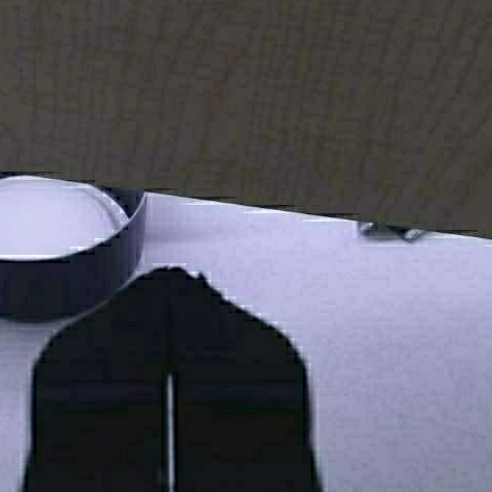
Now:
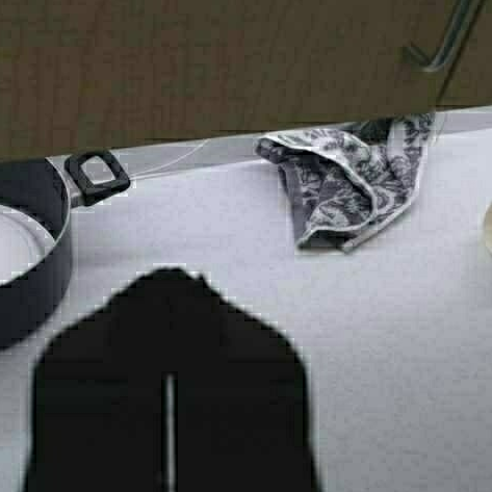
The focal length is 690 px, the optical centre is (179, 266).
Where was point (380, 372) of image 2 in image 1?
[439, 356]
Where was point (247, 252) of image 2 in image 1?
[312, 236]
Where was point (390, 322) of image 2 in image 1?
[451, 310]
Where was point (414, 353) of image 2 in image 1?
[474, 340]
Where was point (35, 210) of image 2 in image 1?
[110, 186]
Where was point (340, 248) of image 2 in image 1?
[403, 236]
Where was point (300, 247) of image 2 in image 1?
[365, 232]
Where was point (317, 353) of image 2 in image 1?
[379, 334]
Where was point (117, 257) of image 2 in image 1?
[186, 234]
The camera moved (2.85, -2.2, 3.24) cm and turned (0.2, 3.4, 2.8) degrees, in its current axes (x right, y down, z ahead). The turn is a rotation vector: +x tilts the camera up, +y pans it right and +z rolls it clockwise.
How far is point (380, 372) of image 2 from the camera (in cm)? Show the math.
Same point in image 1: (439, 356)
Lens distortion: small
Corrected for the turn = (439, 356) rotated by (-0.2, -3.4, -2.8) degrees = (397, 345)
Parallax in y = 345 - 372 = -27 px
Pixels from centre = 345 - 266 = 79 px
Depth = (focal length * move down - pixels from centre * move ahead) / parallax = (690 * (-2.2) - 79 * 3.24) / (-27) = (-1518 - 255.96) / (-27) = -1773.96 / (-27) = 65.7 cm
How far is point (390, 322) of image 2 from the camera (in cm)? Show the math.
Same point in image 1: (451, 310)
Lens distortion: small
Corrected for the turn = (451, 310) rotated by (-0.2, -3.4, -2.8) degrees = (407, 299)
Parallax in y = 299 - 322 = -23 px
Pixels from centre = 299 - 266 = 33 px
Depth = (focal length * move down - pixels from centre * move ahead) / parallax = (690 * (-2.2) - 33 * 3.24) / (-23) = (-1518 - 106.92) / (-23) = -1624.92 / (-23) = 70.6 cm
